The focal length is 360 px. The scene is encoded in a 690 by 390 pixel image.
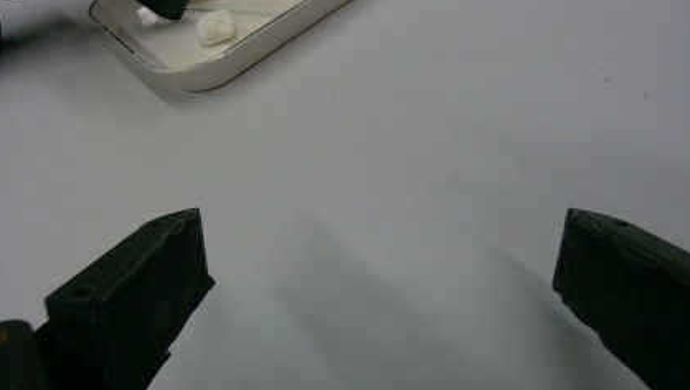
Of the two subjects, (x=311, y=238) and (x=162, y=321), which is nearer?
(x=162, y=321)

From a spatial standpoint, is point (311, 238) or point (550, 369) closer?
point (550, 369)

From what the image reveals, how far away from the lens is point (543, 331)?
0.10 meters

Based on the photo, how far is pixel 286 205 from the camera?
138 mm

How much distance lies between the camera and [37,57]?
0.826ft

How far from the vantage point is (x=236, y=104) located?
0.591 feet

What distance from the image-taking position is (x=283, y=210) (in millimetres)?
137

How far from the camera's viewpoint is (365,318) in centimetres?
10.8

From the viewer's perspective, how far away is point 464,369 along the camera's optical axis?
9.6cm

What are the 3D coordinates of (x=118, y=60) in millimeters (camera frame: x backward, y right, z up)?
(-228, -145, 86)

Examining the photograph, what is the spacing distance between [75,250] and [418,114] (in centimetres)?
15.2

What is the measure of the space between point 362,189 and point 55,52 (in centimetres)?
26.0

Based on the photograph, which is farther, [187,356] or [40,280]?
[40,280]

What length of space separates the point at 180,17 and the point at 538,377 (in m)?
0.27

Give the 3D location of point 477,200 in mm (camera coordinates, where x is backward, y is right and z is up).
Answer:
(-125, 46, -2)

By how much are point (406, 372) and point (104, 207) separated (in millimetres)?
140

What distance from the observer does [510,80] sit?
0.515ft

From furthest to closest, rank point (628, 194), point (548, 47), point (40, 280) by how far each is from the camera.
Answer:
1. point (548, 47)
2. point (40, 280)
3. point (628, 194)

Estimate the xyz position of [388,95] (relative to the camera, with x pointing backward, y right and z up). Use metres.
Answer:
(-0.165, 0.020, 0.046)

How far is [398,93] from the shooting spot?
16.4 cm

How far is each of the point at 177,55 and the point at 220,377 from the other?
0.19 metres

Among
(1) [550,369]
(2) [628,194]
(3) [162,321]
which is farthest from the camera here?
(2) [628,194]

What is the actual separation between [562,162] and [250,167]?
0.12 m
